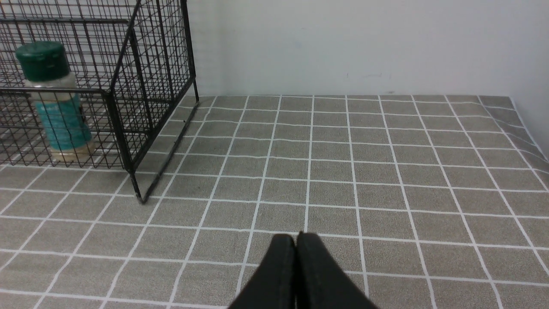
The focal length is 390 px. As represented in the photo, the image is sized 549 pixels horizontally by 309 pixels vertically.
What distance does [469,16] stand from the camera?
0.524m

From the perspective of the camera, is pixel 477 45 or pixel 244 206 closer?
pixel 244 206

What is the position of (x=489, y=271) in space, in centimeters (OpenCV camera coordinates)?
(16.8, 8.9, 31.8)

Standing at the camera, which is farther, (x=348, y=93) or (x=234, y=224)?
(x=348, y=93)

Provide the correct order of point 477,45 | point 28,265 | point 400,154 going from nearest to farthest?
point 28,265, point 400,154, point 477,45

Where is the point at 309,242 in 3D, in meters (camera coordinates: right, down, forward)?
(0.007, 0.022, 0.106)

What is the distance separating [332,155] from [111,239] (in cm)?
25.0

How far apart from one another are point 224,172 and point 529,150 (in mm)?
363

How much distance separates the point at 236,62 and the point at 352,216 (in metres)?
0.308

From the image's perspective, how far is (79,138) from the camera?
391 millimetres

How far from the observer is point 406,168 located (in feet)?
1.438

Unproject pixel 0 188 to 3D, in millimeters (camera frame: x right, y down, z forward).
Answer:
(-301, 29, 416)

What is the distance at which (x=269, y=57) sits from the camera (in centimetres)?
56.2

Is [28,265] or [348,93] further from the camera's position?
[348,93]

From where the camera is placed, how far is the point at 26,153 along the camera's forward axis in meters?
0.465

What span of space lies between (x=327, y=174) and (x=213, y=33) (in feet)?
0.875

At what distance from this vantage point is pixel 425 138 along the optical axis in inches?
19.29

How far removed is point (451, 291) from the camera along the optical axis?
301 millimetres

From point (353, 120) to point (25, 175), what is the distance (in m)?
0.400

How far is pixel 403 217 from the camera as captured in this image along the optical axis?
1.217ft

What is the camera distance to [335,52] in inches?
21.87

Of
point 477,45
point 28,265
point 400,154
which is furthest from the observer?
point 477,45

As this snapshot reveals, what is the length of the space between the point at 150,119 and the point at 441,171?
0.319 m
